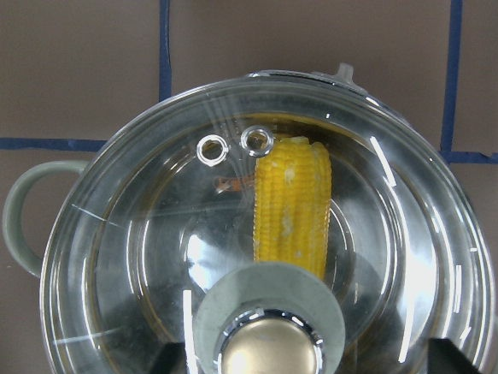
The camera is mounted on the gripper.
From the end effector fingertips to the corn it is 113 mm.
